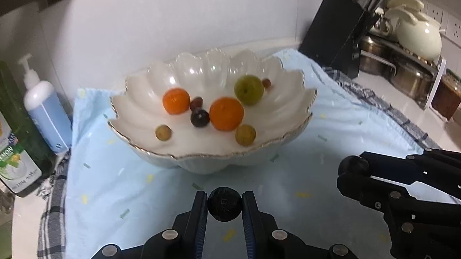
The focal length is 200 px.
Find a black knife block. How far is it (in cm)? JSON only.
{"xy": [341, 32], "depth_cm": 35.3}
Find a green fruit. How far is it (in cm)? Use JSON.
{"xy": [248, 89], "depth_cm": 30.1}
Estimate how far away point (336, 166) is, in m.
0.23
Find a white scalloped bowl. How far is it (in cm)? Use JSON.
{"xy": [289, 136], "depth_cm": 19.1}
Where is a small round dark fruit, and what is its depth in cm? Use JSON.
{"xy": [225, 209], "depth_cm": 11.5}
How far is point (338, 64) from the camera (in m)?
0.41
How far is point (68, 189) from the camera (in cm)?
21.1
